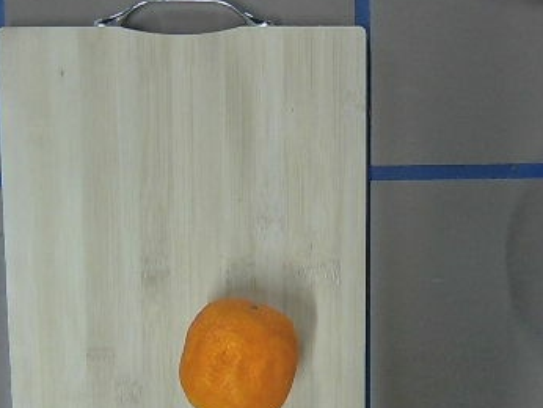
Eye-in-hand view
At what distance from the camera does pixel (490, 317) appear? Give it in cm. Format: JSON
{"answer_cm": 48.8}
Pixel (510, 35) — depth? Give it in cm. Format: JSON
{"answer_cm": 47.4}
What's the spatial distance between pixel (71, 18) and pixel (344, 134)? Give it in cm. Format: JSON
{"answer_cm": 19.4}
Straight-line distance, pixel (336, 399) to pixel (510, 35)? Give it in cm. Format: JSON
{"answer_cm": 27.0}
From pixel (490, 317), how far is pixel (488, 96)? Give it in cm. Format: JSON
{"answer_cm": 15.0}
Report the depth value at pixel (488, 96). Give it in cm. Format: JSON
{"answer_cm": 47.8}
